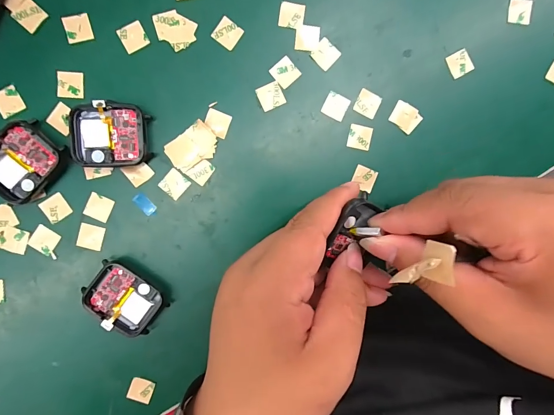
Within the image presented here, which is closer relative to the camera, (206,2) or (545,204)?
(545,204)

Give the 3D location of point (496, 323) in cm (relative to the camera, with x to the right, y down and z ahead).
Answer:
(9.5, 5.1, 13.8)

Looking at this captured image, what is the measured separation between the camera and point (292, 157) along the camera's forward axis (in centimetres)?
21.2

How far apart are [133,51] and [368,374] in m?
0.250

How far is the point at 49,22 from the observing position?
194 mm

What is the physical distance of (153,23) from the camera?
0.198 meters

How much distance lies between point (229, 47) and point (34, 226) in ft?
0.550

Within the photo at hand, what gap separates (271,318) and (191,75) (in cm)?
15.6

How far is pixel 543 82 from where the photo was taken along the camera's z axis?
220mm

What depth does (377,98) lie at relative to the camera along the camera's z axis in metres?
0.210

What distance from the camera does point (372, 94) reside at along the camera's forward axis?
21.0 centimetres

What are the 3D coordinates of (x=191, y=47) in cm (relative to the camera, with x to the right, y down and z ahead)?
(-5.4, -10.0, 20.1)

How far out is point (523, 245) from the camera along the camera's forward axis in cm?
12.1

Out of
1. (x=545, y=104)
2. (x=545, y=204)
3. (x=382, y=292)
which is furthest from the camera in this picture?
(x=545, y=104)

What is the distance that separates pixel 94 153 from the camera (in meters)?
0.192

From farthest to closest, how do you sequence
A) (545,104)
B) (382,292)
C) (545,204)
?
1. (545,104)
2. (382,292)
3. (545,204)

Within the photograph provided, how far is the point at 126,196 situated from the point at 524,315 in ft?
0.714

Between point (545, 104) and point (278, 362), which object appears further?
point (545, 104)

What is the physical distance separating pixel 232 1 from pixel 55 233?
7.23 inches

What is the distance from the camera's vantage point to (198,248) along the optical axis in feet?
0.689

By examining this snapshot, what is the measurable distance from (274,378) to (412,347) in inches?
4.74

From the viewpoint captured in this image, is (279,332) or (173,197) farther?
(173,197)

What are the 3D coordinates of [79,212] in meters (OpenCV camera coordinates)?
(-0.125, 0.003, 0.203)
